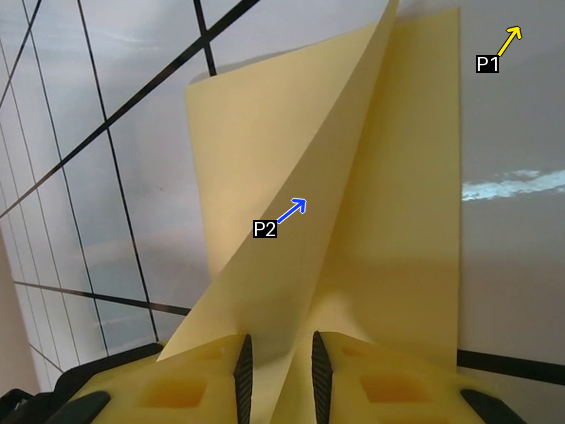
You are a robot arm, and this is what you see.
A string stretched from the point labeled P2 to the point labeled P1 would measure 5.5 centimetres.
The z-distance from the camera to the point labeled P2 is 9.6 centimetres.
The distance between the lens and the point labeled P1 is 6.5 centimetres.
